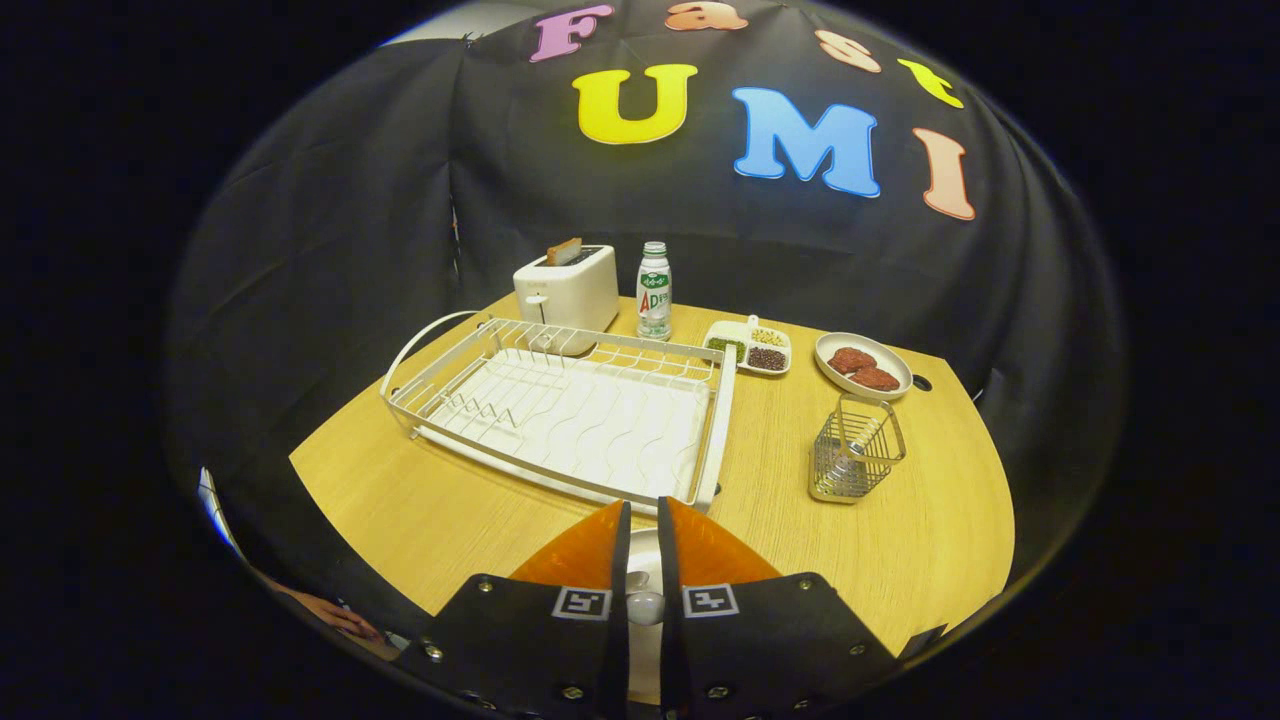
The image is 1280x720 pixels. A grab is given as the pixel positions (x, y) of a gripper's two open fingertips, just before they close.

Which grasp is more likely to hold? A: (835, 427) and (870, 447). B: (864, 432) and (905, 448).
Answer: B

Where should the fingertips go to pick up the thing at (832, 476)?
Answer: [[825, 416], [889, 442]]

